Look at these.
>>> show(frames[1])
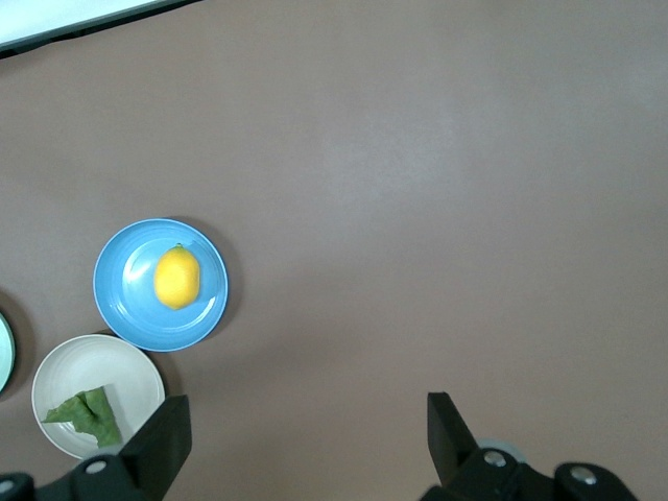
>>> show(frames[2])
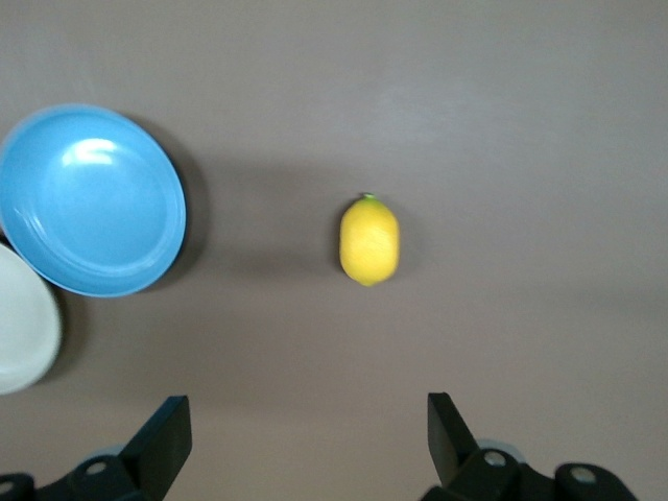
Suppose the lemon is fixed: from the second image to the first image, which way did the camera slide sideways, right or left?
right
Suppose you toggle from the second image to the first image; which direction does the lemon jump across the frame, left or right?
left
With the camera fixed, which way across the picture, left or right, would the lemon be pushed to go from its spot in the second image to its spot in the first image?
left
